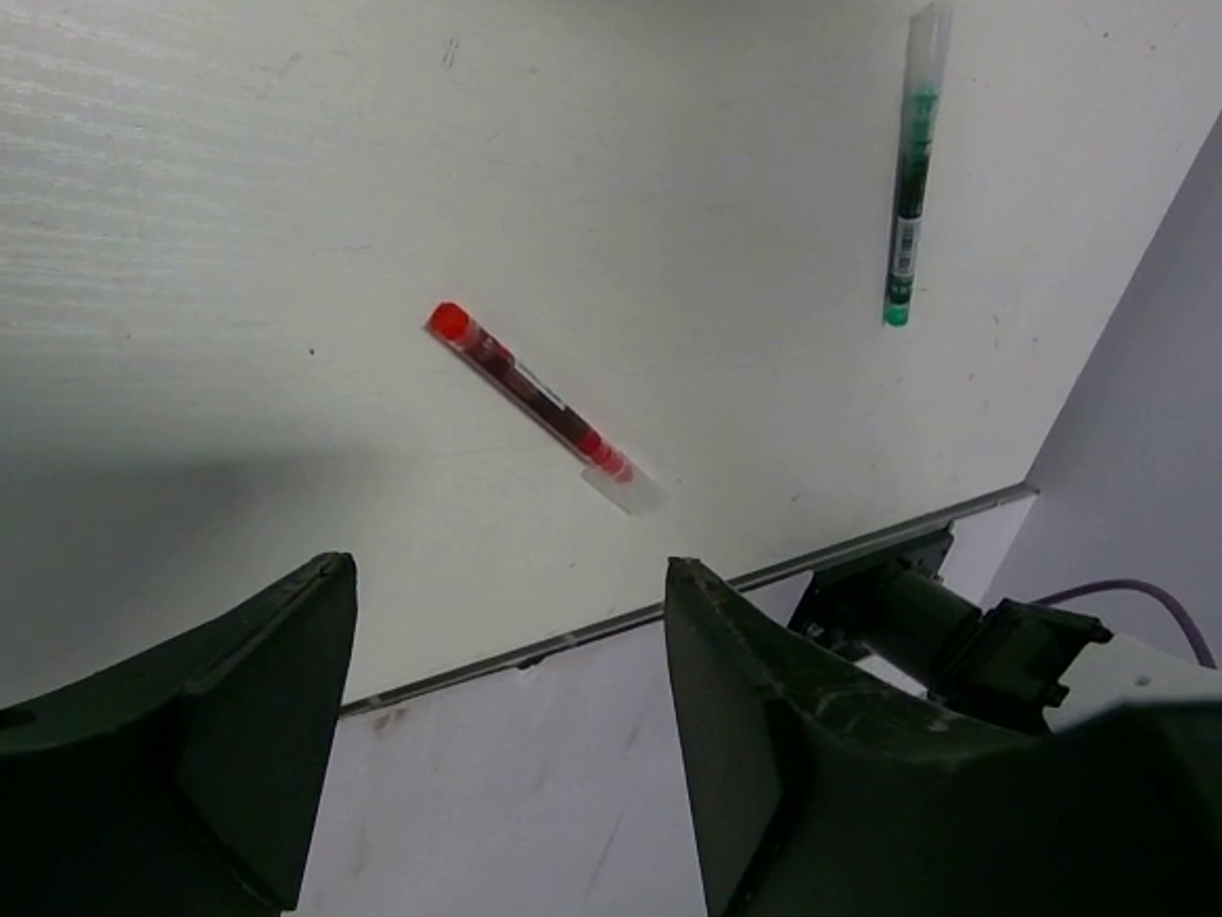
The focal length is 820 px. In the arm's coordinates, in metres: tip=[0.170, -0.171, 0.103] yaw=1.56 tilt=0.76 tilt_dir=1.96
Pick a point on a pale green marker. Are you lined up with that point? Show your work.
Pale green marker: at (932, 24)
Going straight down, the gripper lands at: (277, 391)
Offset right in the image: about 0.271 m
Offset up in the image: about 0.063 m
Image right, in the arm's axes = (cos(yaw), sin(yaw)) = (cos(1.56), sin(1.56)) = (0.011, 1.000)
Image up, in the arm's axes = (-sin(yaw), cos(yaw)) = (-1.000, 0.011)
Move = offset right * image right + offset up * image up = 0.271 * (0.011, 1.000) + 0.063 * (-1.000, 0.011) = (-0.060, 0.272) m
Goal = tip + move = (0.170, -0.171) + (-0.060, 0.272) = (0.110, 0.101) m
Distance to move = sqrt((-0.060)^2 + 0.272^2) = 0.279 m
Lined up (within 0.02 m)? 0.279 >= 0.02, so no
